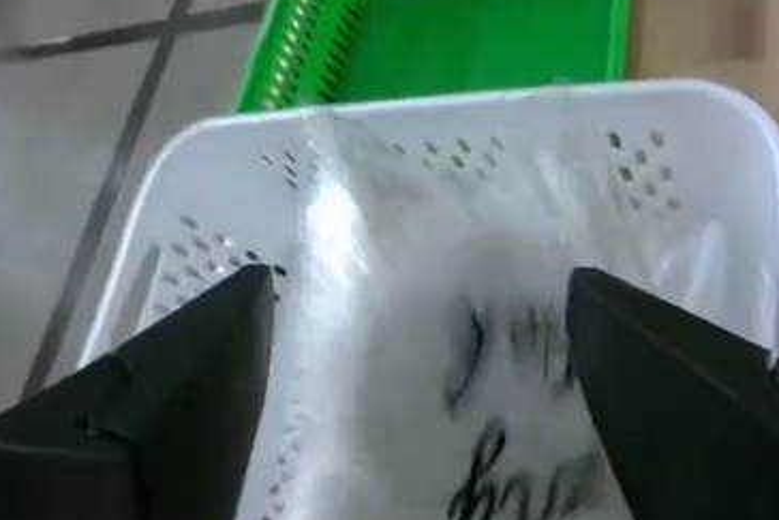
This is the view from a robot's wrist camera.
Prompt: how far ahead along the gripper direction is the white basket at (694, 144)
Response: 7.0 cm

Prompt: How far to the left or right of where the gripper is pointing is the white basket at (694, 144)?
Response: 7.0 cm to the right

